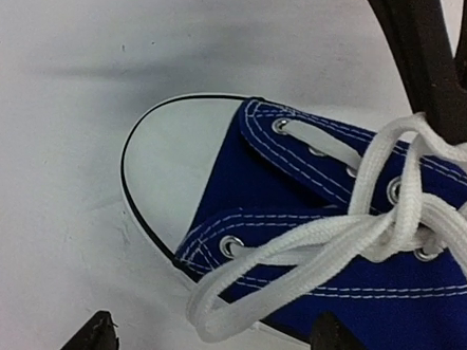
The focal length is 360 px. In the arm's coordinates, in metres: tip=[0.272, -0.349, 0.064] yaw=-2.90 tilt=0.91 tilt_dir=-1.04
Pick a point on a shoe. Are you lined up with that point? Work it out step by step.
Shoe: at (284, 251)
Spot straight below the gripper: (242, 320)
Gap right in the image ≈ 0.015 m
Gap up in the image ≈ 0.023 m
Image right, in the arm's axes = (cos(yaw), sin(yaw)) = (cos(-2.90), sin(-2.90)) = (-0.971, -0.239)
Image up, in the arm's axes = (-sin(yaw), cos(yaw)) = (0.239, -0.971)
Move = gap right * image right + gap up * image up = 0.015 * (-0.971, -0.239) + 0.023 * (0.239, -0.971) = (-0.009, -0.026) m
New position = tip + move = (0.272, -0.349) + (-0.009, -0.026) = (0.263, -0.375) m
Length of the move = sqrt((-0.009)^2 + (-0.026)^2) = 0.028 m
Lined up (within 0.02 m)? 0.028 >= 0.02, so no
